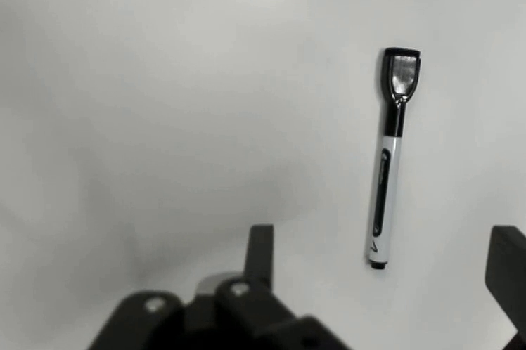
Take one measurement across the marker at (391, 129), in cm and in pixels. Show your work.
True size ≈ 12.6 cm
Endpoints: (373, 267), (403, 48)
Size in pixels = √((403 − 373)² + (267 − 48)²) = 221 px
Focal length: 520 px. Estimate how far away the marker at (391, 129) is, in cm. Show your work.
Distance = focal length × true size ÷ size in pixels = 520 × 12.6 ÷ 221 = 29.6 cm
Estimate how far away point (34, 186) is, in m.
0.264
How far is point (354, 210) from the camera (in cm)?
30.0
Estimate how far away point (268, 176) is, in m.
0.286
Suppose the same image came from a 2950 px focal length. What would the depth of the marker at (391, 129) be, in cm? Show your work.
Distance = focal length × true size ÷ size in pixels = 2950 × 12.6 ÷ 221 = 168.2 cm
